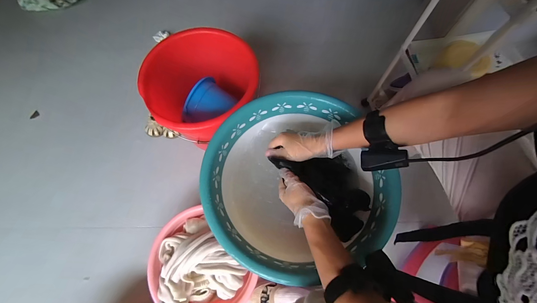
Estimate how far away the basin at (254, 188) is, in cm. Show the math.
Edges: (198, 188), (401, 188)
Real size ≈ 43.0 cm
Size in pixels = 401 - 198 = 203 px
Focal length ≈ 230 px
Distance = focal length × real size / size in pixels = 230 × 43.0 / 203 = 48.7 cm
